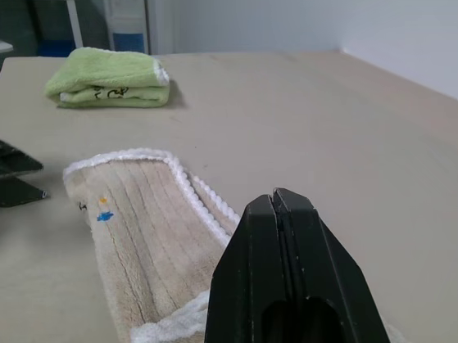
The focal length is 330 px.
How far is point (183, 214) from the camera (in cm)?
27.5
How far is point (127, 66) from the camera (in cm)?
47.7
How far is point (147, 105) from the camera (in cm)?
46.8
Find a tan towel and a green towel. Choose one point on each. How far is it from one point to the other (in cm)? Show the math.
Tan towel: pixel (162, 228), depth ≈ 25.5 cm
Green towel: pixel (95, 77), depth ≈ 43.8 cm
Gap across the image ≈ 22.7 cm
Depth gap = 43.8 - 25.5 = 18.3 cm
Distance = √(gap across the image² + depth gap²) = √(22.7² + 18.3²) = 29.2 cm
